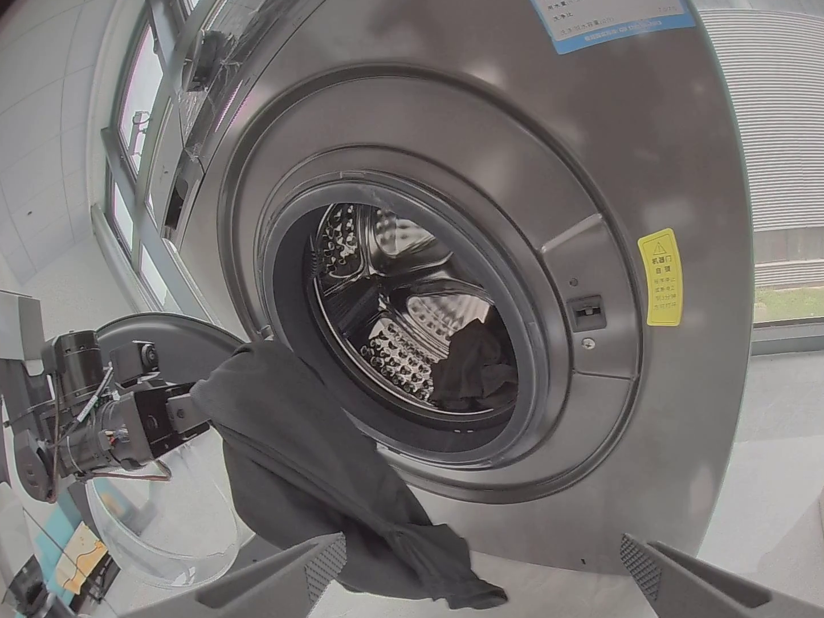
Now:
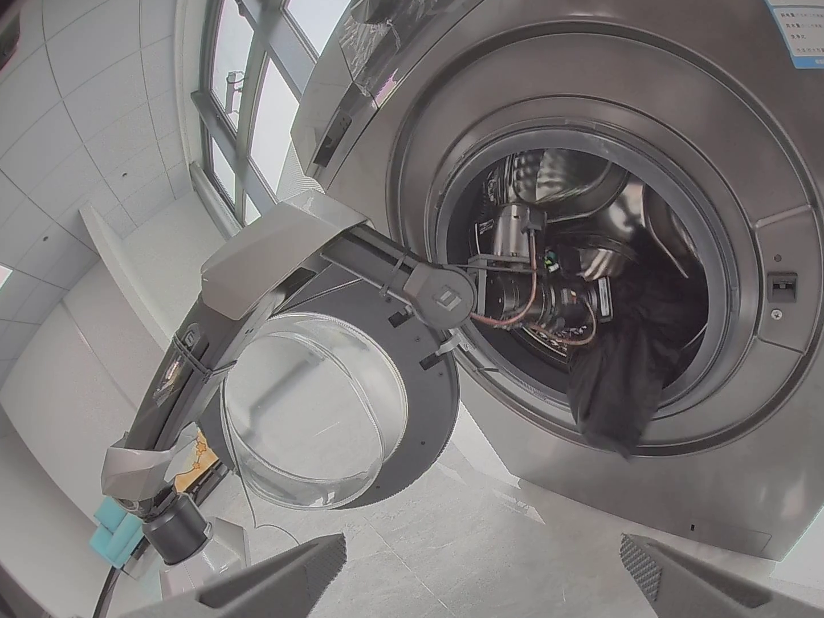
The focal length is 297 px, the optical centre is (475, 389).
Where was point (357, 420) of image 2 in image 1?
[209, 493]
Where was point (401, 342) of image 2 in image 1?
hidden
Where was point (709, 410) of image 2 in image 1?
[551, 450]
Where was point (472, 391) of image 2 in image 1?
hidden
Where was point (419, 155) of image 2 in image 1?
[239, 219]
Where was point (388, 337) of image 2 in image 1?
hidden
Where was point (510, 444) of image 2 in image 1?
hidden
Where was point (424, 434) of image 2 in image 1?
hidden
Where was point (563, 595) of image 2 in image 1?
out of view
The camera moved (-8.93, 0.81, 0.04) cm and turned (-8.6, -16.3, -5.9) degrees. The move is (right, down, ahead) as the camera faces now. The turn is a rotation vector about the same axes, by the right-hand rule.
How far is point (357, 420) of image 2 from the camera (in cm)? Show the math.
Same point in image 1: (209, 493)
Lens distortion: too large to triangulate
Estimated depth ≈ 36.8 cm
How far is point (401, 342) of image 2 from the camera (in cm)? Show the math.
Same point in image 1: hidden, so can't triangulate
Estimated depth ≈ 40.0 cm
